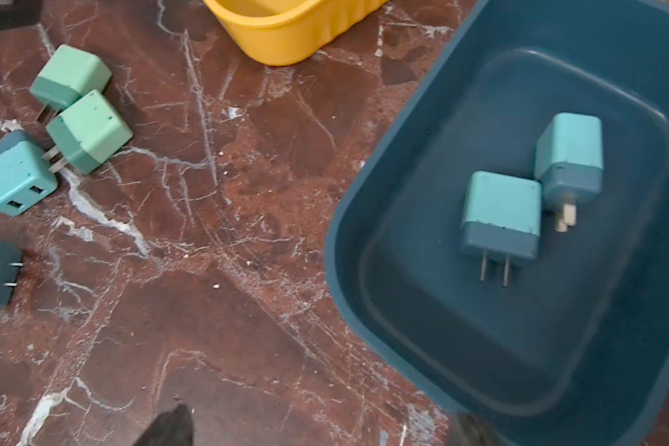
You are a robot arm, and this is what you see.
**Question:** is the dark blue bin near (557, 354) too far away for the fingertips if they can only reach 10 centimeters? Return a boolean.
**Answer:** True

**Question:** Judging by the image, which way, down or up, should the dark blue bin near (557, 354) go to reach the teal-blue plug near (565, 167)?
**Answer:** Up.

**Question:** Suppose the gripper doesn't move. Would the teal-blue plug need to move left to come in line with it? Return a boolean.
**Answer:** True

